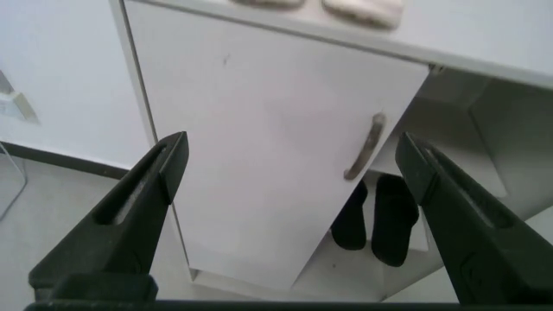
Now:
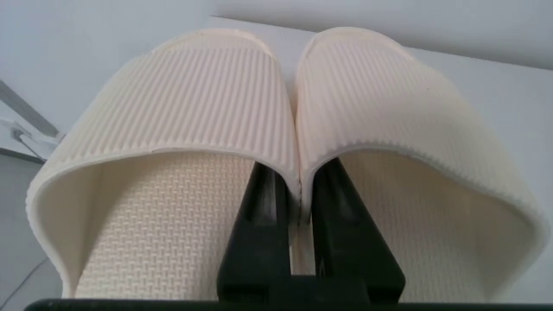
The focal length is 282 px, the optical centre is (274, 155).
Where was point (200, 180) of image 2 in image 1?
out of view
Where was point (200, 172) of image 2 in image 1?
out of view
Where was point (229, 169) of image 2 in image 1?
out of view
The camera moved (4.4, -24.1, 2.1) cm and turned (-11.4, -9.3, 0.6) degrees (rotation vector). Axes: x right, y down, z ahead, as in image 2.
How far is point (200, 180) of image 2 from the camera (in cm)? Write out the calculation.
Same point in image 1: out of view, so can't triangulate
Depth by eye ≈ 24.1 cm
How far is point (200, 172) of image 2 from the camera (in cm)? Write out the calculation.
Same point in image 1: out of view, so can't triangulate
Depth by eye ≈ 24.5 cm
